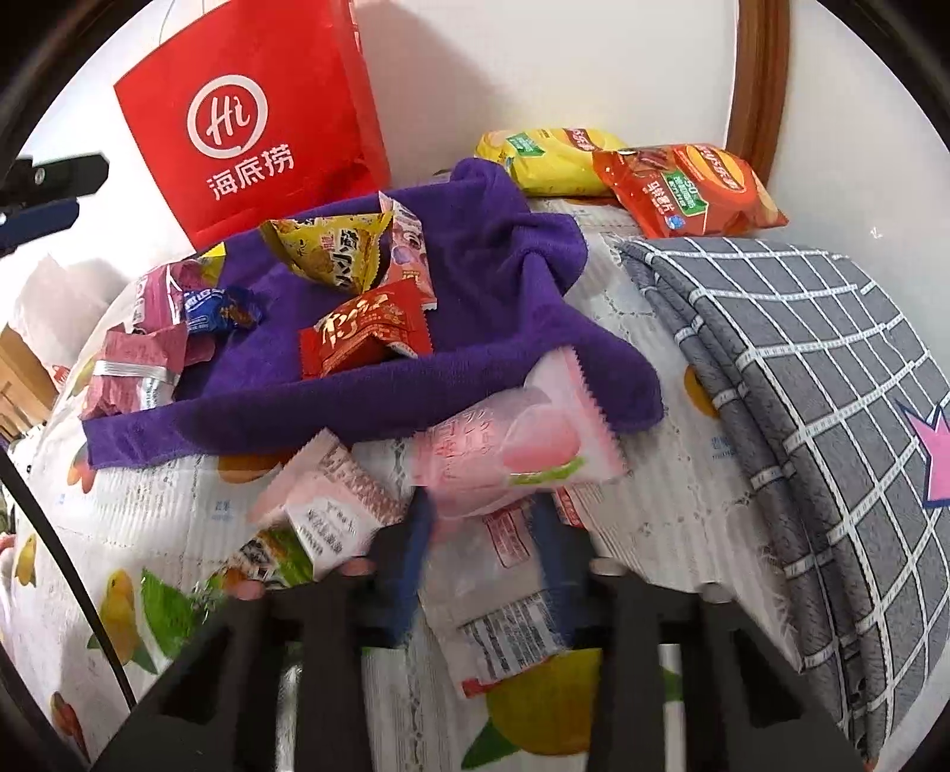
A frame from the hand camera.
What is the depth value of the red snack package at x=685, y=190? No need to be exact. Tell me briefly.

Maybe 0.22 meters.

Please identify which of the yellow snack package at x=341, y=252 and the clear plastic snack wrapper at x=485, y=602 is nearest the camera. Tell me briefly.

The clear plastic snack wrapper, it seems.

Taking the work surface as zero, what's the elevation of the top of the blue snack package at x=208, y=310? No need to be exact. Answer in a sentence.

Its top is 0.04 meters up.

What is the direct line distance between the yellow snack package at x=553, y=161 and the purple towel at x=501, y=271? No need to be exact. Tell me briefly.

Close to 0.17 meters.

